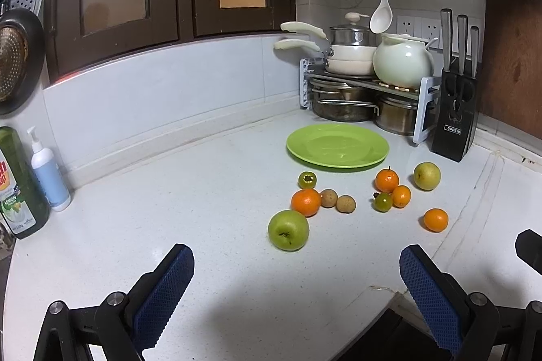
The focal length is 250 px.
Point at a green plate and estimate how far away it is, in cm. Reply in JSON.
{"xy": [341, 146], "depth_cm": 54.7}
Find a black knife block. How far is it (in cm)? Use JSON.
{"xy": [458, 91], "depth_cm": 41.7}
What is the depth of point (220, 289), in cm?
24.7
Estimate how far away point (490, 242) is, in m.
0.28
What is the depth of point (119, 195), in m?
0.40
